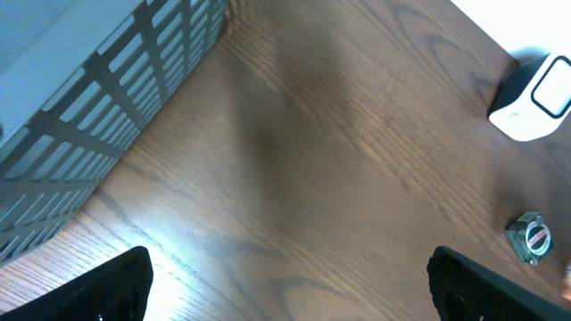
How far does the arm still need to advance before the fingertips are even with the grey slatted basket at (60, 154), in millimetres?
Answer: 96 mm
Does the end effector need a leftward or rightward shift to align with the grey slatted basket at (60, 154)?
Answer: left
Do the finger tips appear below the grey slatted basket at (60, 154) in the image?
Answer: yes
